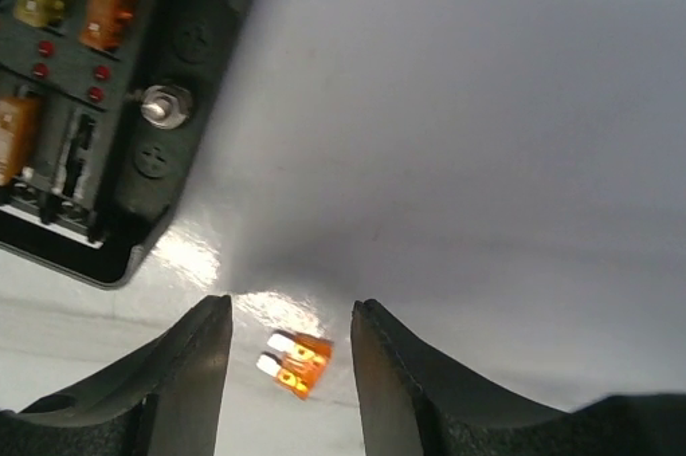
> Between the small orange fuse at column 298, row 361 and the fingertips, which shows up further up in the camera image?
the fingertips
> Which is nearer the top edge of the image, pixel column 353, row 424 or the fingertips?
the fingertips
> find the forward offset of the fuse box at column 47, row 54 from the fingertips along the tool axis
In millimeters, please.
21 mm
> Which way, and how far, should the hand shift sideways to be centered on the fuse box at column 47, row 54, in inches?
1.9 in left
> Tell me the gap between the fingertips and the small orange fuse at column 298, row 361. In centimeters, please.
2.5 cm
